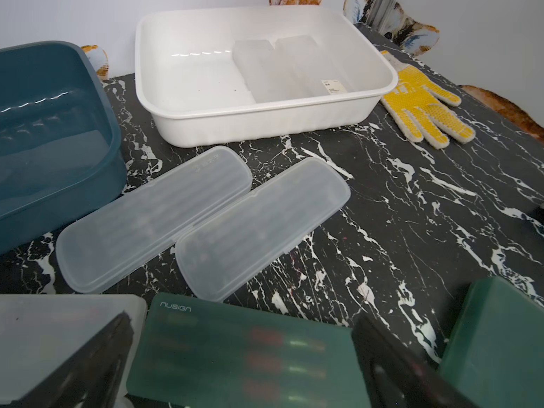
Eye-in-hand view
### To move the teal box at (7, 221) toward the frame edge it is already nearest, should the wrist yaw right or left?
right

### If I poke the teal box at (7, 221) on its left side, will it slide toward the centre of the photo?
yes

